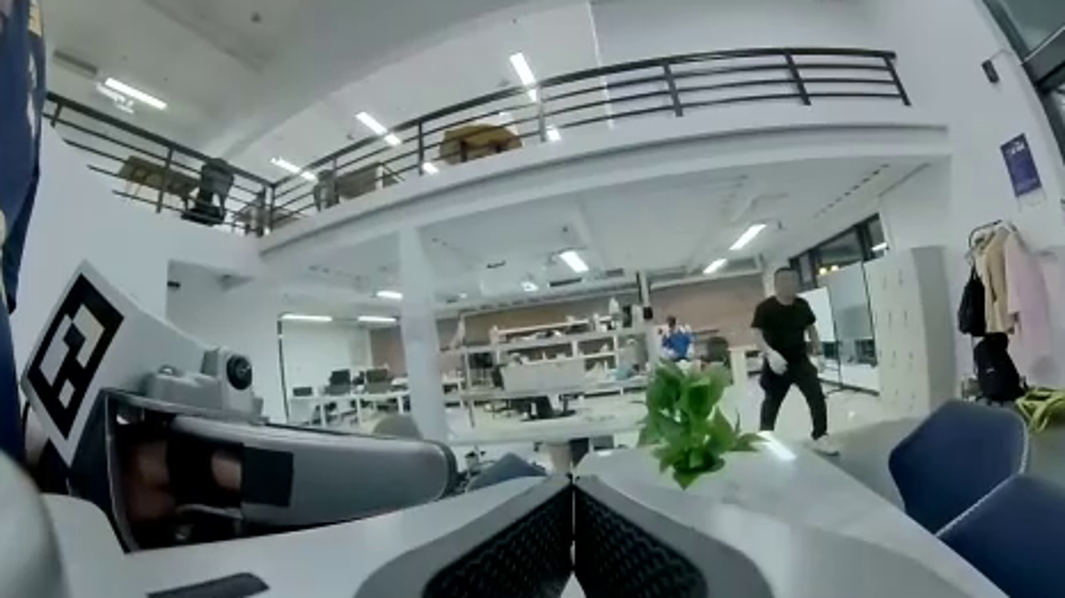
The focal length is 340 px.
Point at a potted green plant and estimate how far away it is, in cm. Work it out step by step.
Pixel: (690, 415)
Edge pixels: (640, 440), (722, 399)
Apparent span = sqrt((722 - 640)^2 + (440 - 399)^2) = 92 px
Actual span ≈ 15.7 cm
Depth = focal length * actual span / apparent span = 340 * 15.7 / 92 = 58.0 cm
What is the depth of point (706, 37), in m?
3.00
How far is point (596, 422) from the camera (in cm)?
310.1
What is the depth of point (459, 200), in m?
2.96
